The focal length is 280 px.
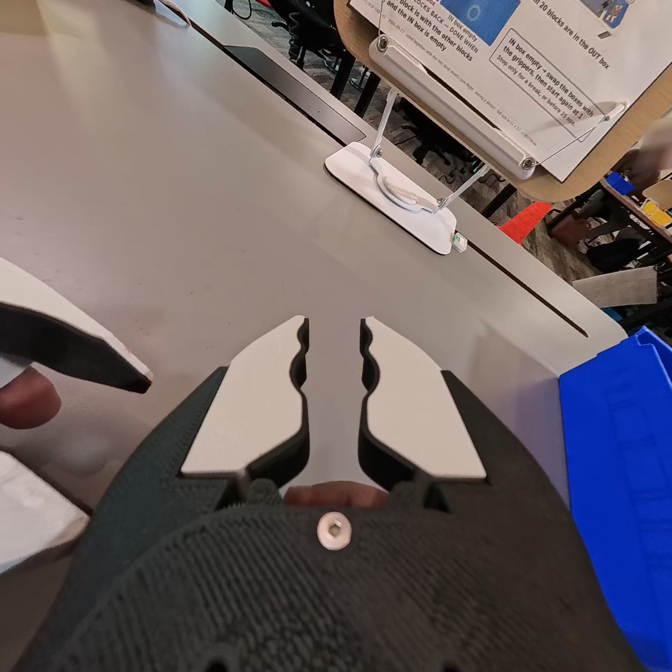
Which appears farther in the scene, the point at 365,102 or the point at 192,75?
the point at 365,102

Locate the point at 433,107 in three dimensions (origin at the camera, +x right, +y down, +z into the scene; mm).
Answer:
(103, -241, 298)

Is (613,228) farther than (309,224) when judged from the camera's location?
Yes

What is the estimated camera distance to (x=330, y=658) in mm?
38

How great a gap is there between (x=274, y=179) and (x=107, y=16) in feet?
0.977

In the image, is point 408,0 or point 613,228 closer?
point 408,0

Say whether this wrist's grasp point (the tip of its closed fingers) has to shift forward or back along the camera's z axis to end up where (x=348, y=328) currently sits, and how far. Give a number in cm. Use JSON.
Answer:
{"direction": "forward", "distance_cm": 11.1}

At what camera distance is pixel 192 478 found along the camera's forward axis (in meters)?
0.063

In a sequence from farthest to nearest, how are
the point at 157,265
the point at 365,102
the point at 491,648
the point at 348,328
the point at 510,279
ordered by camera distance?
the point at 365,102 > the point at 510,279 > the point at 348,328 > the point at 157,265 > the point at 491,648

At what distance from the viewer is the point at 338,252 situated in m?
0.309

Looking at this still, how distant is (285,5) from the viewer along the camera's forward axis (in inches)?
63.52

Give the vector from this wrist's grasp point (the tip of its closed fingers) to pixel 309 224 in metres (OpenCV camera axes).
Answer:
(-0.029, -0.116, 0.165)

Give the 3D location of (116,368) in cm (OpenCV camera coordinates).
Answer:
(-7.0, 1.0, 9.0)

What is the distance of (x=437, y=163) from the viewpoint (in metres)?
3.011

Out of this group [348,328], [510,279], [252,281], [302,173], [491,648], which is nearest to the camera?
[491,648]

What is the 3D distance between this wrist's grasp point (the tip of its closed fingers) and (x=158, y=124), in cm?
30.9

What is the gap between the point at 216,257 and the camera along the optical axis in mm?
232

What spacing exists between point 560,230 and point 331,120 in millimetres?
4255

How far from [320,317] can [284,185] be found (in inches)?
7.32

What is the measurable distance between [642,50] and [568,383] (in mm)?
336

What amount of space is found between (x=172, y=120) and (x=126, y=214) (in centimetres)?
16.0

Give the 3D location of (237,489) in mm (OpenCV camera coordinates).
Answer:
(-22, 35, 63)

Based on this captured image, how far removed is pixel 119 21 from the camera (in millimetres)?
355

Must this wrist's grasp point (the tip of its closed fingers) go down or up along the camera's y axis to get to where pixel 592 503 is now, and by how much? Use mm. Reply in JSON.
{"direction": "down", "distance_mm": 154}

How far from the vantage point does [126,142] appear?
25.3 centimetres

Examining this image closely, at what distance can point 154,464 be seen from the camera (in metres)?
0.065

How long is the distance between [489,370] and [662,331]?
345.4 cm
